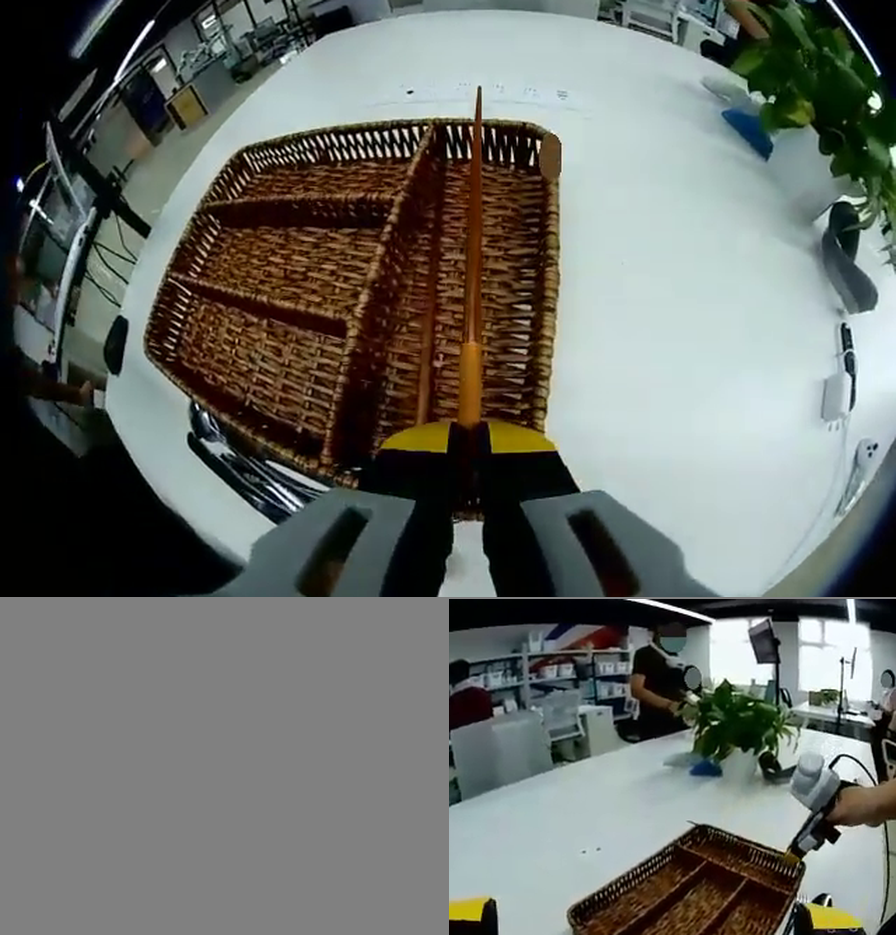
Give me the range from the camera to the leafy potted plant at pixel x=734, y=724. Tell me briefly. The distance between the lens and the leafy potted plant at pixel x=734, y=724 is 80.6 cm.
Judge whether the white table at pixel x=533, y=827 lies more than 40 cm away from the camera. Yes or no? yes
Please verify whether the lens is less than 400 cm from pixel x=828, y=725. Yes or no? yes
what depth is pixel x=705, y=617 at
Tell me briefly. Pixel x=705, y=617 lies at roughly 522.7 cm from the camera.
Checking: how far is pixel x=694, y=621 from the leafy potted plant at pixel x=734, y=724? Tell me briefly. distance from pixel x=694, y=621 to the leafy potted plant at pixel x=734, y=724 is roughly 589.1 cm
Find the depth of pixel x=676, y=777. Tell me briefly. From where the picture was taken, pixel x=676, y=777 is about 95.6 cm away.
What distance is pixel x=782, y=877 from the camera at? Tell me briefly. From the lens, pixel x=782, y=877 is about 46.1 cm away.
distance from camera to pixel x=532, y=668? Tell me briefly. The range from the camera to pixel x=532, y=668 is 430.3 cm.
